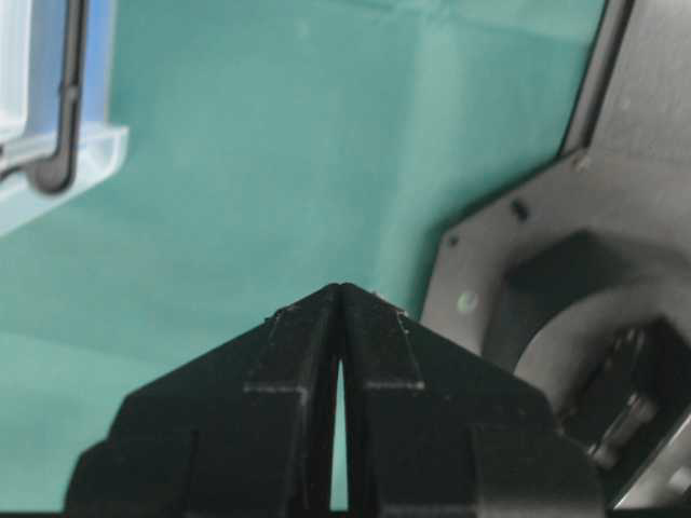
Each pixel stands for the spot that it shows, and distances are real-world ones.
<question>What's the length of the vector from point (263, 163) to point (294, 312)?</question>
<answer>Roughly 0.295 metres.</answer>
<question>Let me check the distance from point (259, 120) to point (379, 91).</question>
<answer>Roughly 0.070 metres.</answer>
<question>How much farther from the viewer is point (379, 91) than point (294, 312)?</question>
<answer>Roughly 0.264 metres.</answer>
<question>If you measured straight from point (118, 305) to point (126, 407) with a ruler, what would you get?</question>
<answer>Roughly 0.385 metres.</answer>
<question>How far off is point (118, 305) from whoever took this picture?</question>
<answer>Roughly 0.452 metres.</answer>
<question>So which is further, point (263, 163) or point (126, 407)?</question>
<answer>Point (263, 163).</answer>
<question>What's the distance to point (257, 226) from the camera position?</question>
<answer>Roughly 0.425 metres.</answer>
